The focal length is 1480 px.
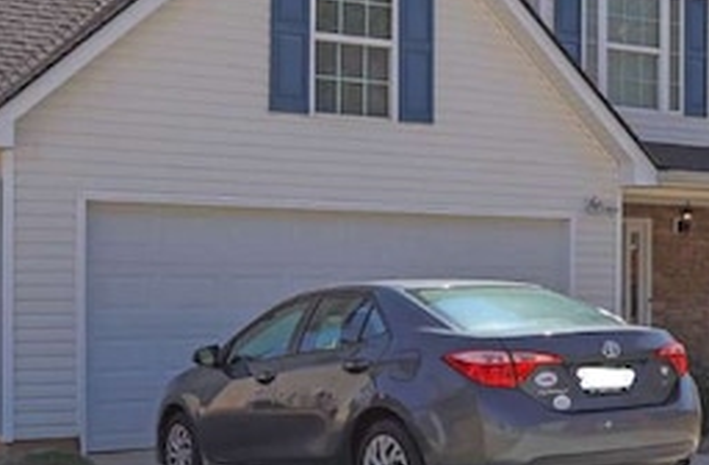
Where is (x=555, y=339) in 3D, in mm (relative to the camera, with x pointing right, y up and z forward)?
(1194, -632, 8791)

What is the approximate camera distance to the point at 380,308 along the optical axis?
9.34m

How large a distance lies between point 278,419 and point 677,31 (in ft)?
35.4

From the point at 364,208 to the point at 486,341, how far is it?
233 inches

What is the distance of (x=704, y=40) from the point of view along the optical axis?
19.0 m

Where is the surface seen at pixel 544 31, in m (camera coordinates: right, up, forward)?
(1.97, 2.08, 15.24)

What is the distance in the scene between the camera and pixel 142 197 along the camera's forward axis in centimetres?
1326

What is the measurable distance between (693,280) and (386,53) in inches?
270

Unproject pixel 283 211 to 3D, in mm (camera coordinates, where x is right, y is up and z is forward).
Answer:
(-665, 200, 14129)

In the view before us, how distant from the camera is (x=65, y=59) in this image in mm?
12599

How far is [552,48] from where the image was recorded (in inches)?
601

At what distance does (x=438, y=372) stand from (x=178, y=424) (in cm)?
303

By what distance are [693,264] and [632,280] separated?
0.97 m

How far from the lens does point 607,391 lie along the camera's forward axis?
883 cm

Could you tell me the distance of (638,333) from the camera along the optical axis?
9154mm

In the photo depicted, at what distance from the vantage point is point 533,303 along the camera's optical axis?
9.47 metres

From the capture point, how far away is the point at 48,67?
12.5m

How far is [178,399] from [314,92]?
4289mm
